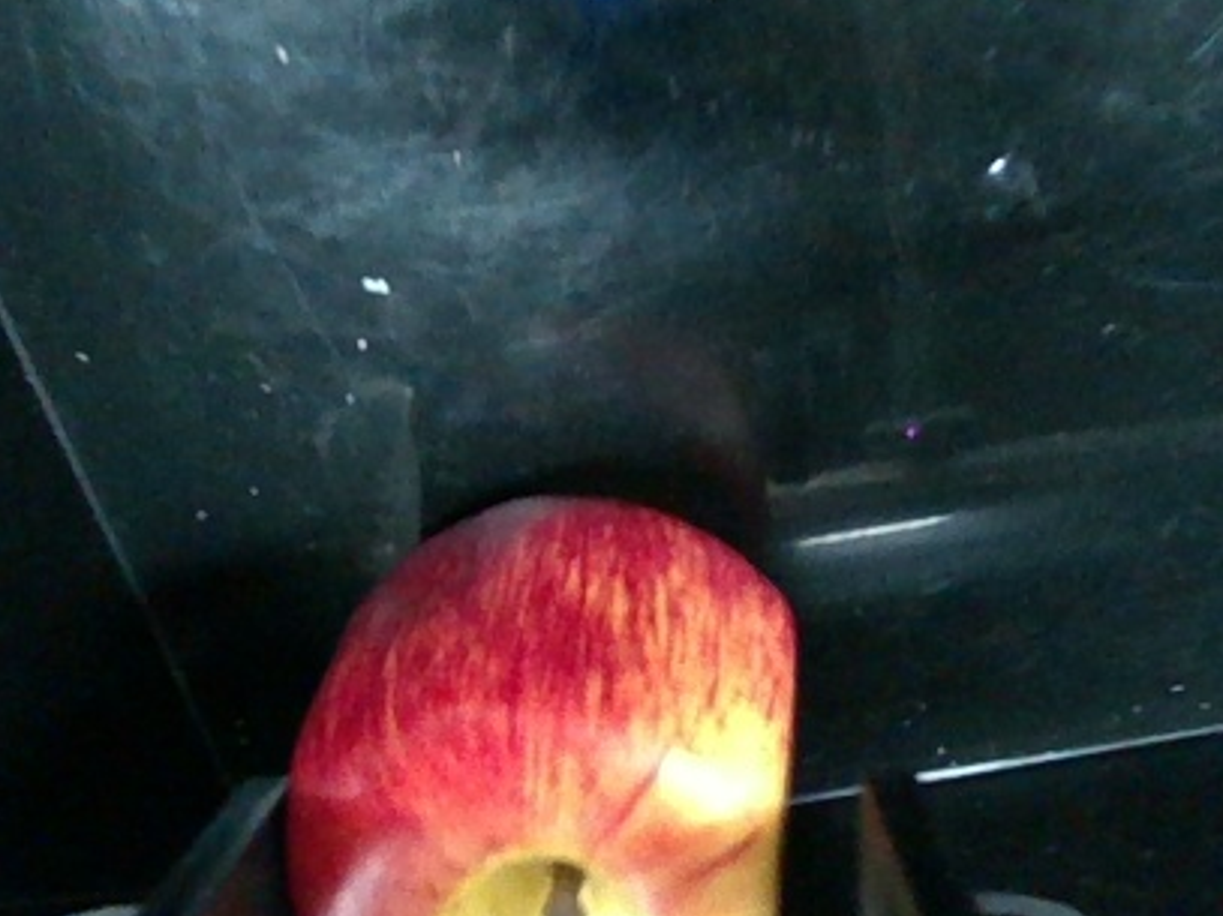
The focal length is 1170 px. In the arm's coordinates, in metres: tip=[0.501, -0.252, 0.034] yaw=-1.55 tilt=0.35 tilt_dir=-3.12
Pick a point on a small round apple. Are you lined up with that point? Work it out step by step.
Small round apple: pixel (542, 821)
Going straight down, the gripper lands at: (585, 816)
Offset right in the picture ≈ -0.003 m
Offset up in the picture ≈ 0.022 m
Picture right, in the arm's axes = (cos(yaw), sin(yaw)) = (cos(-1.55), sin(-1.55)) = (0.021, -1.000)
Picture up, in the arm's axes = (-sin(yaw), cos(yaw)) = (1.000, 0.021)
Move = offset right × picture right + offset up × picture up = -0.003 × (0.021, -1.000) + 0.022 × (1.000, 0.021) = (0.022, 0.003) m
Goal = tip + move = (0.501, -0.252) + (0.022, 0.003) = (0.523, -0.249) m
Distance to move = √(0.022² + 0.003²) = 0.022 m
Lined up (within 0.02 m)? 0.022 ≥ 0.02, so no
